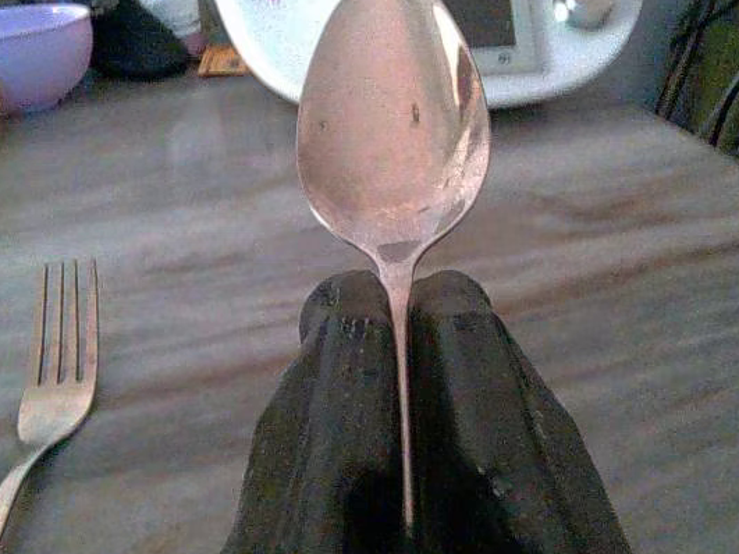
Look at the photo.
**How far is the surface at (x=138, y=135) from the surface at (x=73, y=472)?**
27.5 centimeters

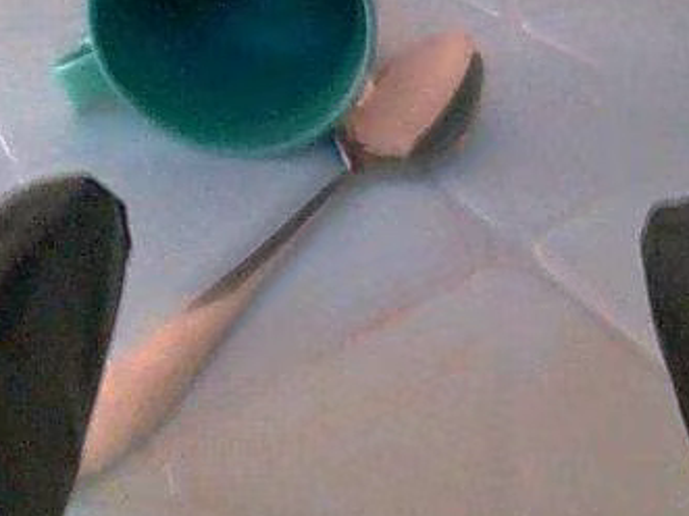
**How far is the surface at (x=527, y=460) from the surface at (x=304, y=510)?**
4.4 centimeters

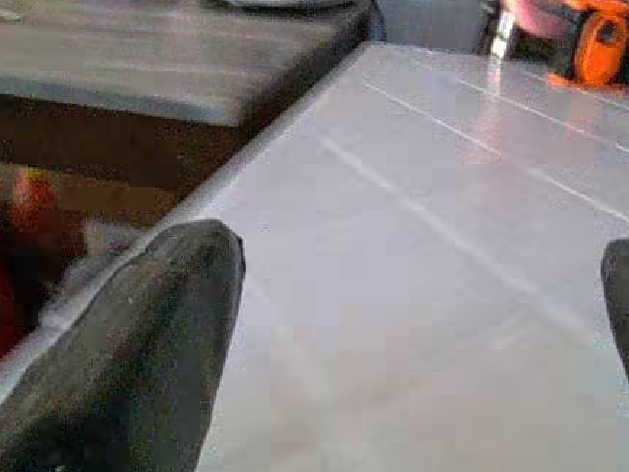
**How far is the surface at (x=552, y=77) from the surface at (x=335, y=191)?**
40.0 centimeters

